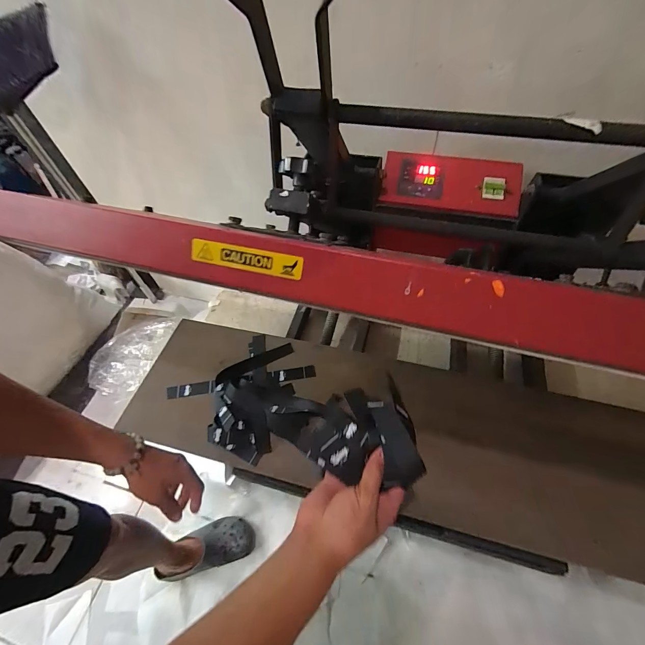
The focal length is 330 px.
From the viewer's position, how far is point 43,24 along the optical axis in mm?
635

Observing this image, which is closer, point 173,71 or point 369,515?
point 369,515

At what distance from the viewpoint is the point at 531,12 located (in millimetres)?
528

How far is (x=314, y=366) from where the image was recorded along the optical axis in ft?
2.162

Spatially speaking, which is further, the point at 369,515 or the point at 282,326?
the point at 282,326

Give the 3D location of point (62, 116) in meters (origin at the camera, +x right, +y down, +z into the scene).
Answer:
(-0.730, -0.577, 0.919)

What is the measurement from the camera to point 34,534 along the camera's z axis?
464 mm

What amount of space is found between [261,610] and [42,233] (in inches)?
16.53

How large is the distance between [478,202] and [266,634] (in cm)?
66.8

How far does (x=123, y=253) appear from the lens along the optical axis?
1.090 ft

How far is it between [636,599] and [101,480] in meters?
1.532

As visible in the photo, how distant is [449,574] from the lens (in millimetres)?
870

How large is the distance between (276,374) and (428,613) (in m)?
0.751

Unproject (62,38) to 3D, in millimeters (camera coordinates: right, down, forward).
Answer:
(-608, -664, 767)

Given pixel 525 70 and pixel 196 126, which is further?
pixel 196 126

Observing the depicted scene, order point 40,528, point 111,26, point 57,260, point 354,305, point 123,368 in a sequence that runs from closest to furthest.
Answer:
point 354,305 < point 40,528 < point 111,26 < point 123,368 < point 57,260

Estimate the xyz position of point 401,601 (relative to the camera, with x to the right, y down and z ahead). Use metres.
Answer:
(0.205, 0.725, 0.849)

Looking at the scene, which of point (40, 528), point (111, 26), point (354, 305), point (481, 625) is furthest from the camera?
point (481, 625)

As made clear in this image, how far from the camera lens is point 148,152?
0.997 metres

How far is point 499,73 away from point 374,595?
1.222 meters

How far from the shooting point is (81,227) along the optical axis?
1.113 ft

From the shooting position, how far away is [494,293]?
261mm

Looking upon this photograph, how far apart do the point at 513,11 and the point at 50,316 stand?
1549 mm
